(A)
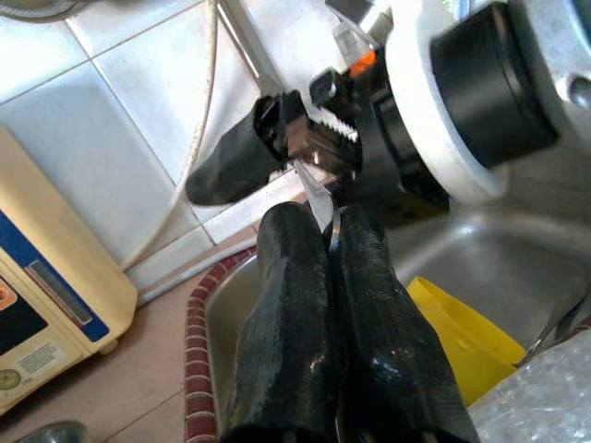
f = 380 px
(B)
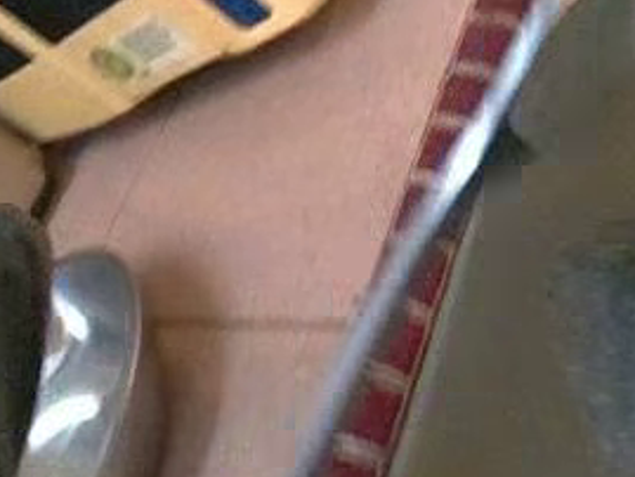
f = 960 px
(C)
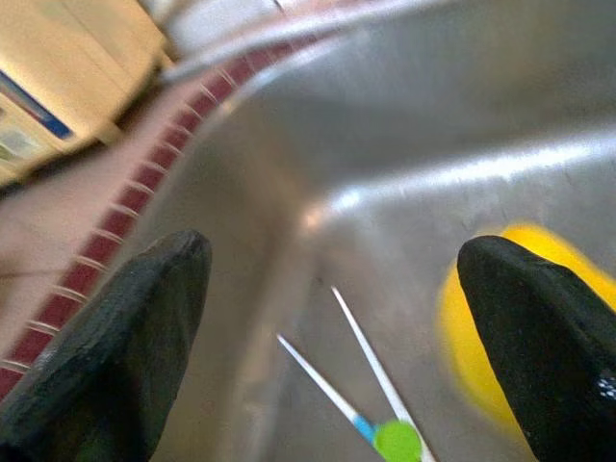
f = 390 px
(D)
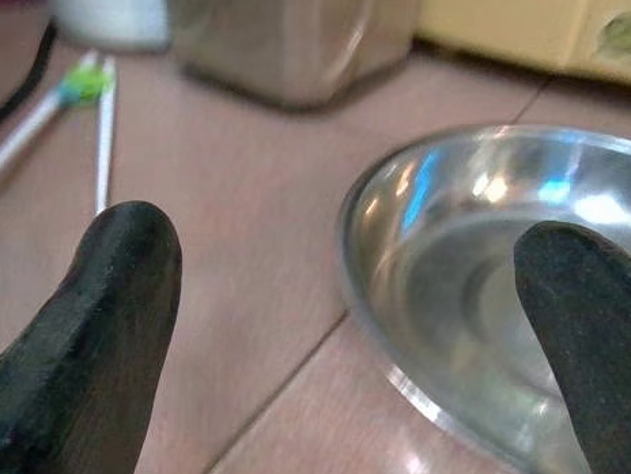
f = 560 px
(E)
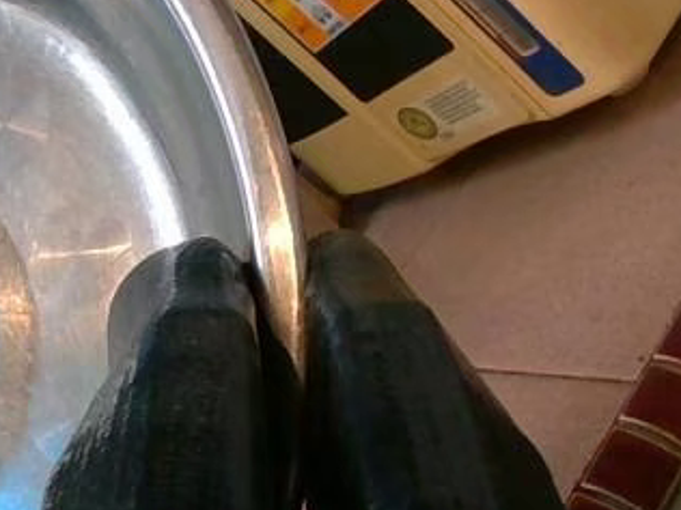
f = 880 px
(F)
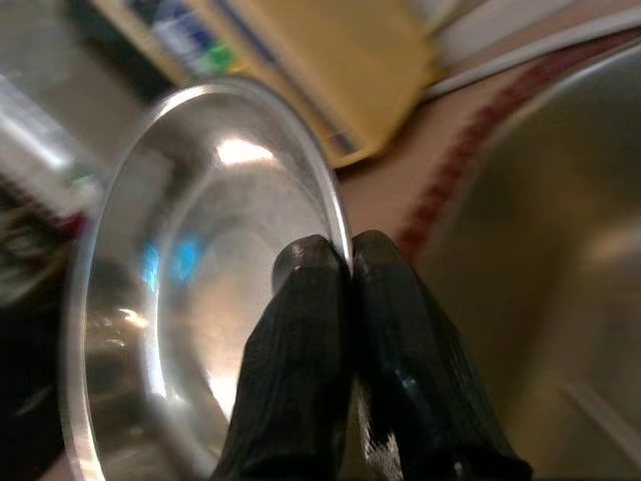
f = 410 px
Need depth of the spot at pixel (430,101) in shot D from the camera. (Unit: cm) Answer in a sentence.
Its depth is about 30.0 cm.
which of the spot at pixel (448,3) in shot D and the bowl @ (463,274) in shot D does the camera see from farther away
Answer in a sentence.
It's the spot at pixel (448,3) in shot D.
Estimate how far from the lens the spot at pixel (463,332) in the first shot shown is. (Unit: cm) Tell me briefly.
26.1 cm, roughly.
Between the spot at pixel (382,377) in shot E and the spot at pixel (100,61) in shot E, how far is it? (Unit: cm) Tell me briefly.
Roughly 7.4 cm in a straight line.
